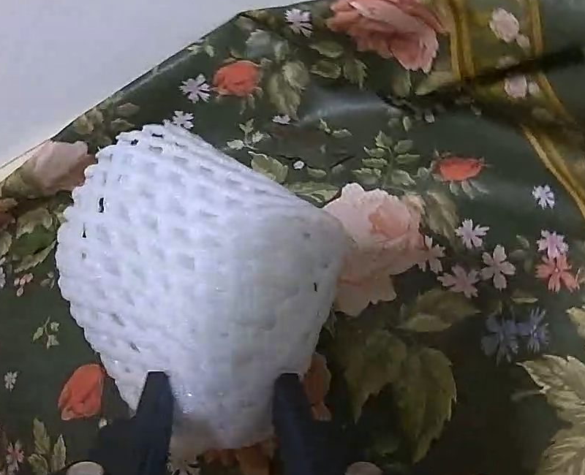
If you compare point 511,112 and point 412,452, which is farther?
point 511,112

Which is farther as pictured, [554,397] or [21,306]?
[21,306]

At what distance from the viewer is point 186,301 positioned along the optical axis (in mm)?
114

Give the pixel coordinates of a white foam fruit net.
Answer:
(194,291)

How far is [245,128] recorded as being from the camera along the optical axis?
0.210 meters

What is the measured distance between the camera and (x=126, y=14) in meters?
0.172

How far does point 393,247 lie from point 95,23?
15.8 centimetres

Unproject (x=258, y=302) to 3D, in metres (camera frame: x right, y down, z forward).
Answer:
(-0.009, 0.017, 0.115)

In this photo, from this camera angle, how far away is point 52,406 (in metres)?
0.156

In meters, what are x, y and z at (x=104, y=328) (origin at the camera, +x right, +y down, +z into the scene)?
(-0.056, 0.027, 0.123)

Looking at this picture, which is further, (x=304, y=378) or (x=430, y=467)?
(x=304, y=378)

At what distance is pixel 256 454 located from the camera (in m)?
0.129

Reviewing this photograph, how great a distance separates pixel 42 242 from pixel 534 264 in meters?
0.233

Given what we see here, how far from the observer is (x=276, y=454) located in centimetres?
12.6

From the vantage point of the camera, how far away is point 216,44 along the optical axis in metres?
0.189

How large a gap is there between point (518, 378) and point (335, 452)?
0.072m

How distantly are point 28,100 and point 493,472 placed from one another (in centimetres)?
24.5

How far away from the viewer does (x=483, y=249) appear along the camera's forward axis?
5.88 inches
